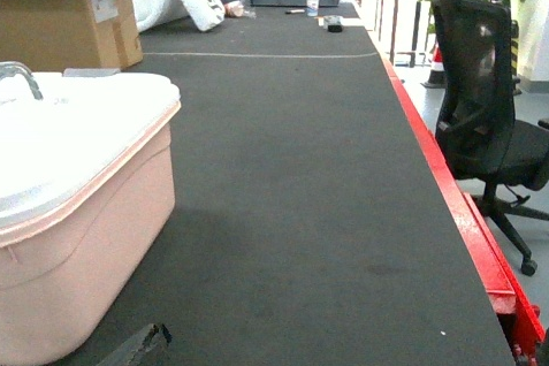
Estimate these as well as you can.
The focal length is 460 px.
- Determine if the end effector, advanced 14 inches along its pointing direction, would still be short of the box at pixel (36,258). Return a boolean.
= false
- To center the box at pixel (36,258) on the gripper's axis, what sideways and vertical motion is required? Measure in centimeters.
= 19 left; 9 down
